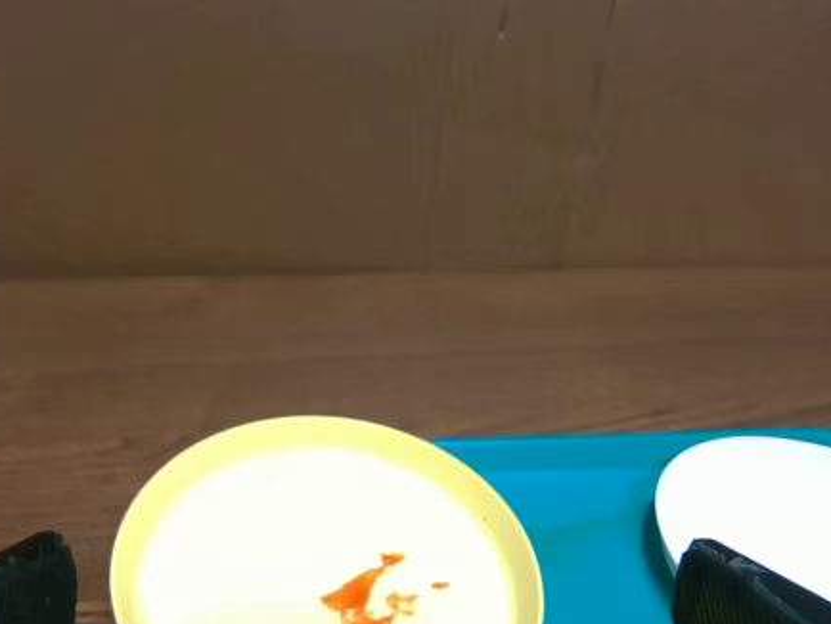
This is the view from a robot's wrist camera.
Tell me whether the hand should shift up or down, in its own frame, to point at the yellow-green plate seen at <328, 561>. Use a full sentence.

To aim directly at the yellow-green plate seen at <328, 561>, the end effector must shift, in its own frame, down.

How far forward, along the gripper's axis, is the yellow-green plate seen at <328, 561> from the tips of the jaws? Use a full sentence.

The yellow-green plate seen at <328, 561> lies ahead of the gripper tips, along the gripper axis, by 0.148 meters.

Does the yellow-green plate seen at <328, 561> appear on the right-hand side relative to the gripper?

no

